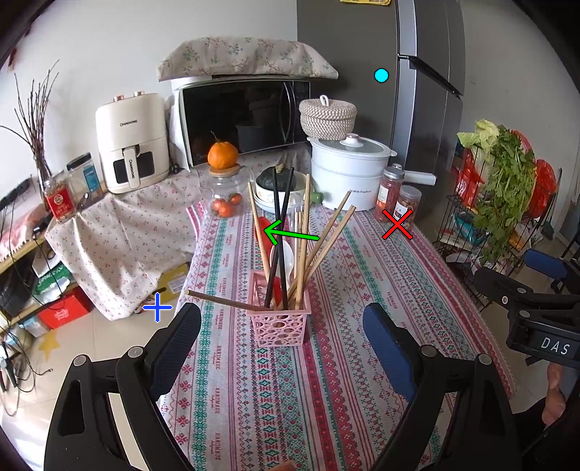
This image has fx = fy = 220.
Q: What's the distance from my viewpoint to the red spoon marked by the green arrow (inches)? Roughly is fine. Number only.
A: 12
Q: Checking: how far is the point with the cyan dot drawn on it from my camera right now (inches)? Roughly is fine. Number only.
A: 22
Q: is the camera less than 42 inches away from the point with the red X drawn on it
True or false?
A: True
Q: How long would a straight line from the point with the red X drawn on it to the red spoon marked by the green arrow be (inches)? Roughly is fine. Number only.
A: 16
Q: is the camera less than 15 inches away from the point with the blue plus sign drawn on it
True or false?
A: False
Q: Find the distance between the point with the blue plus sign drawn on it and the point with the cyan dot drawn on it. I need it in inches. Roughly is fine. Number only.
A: 47
